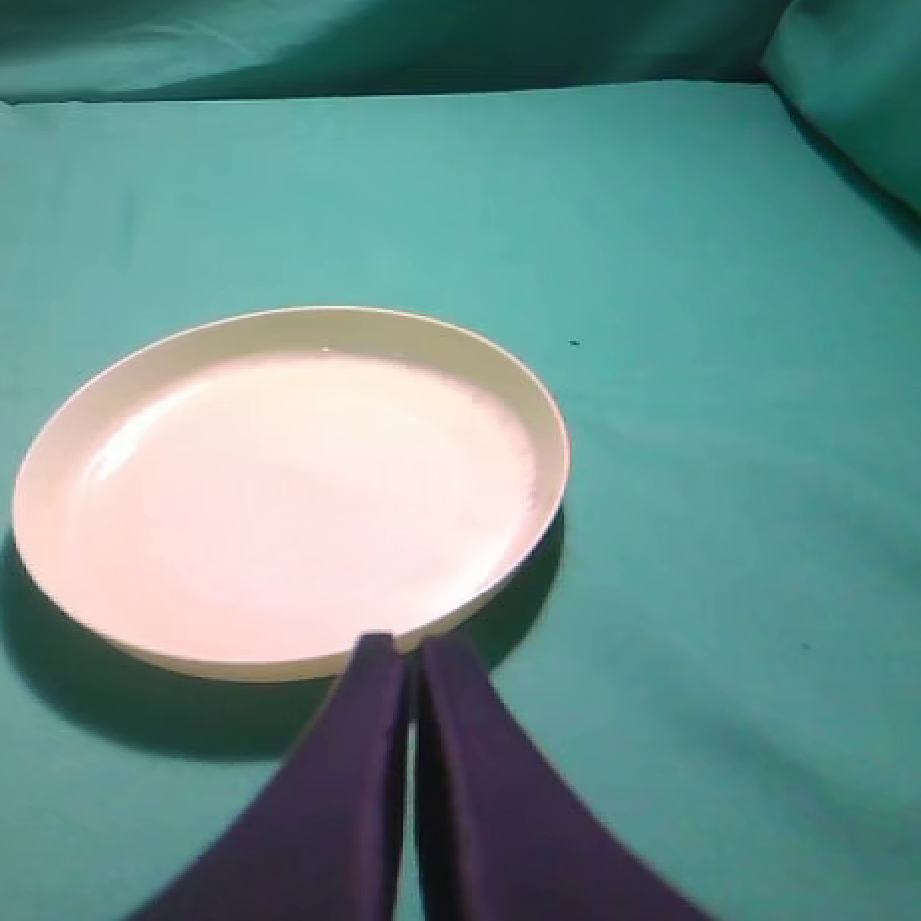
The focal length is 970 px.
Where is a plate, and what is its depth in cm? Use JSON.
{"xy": [288, 489], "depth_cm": 35.1}
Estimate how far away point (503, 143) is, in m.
0.588
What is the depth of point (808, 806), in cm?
25.0
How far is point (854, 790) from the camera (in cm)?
25.3
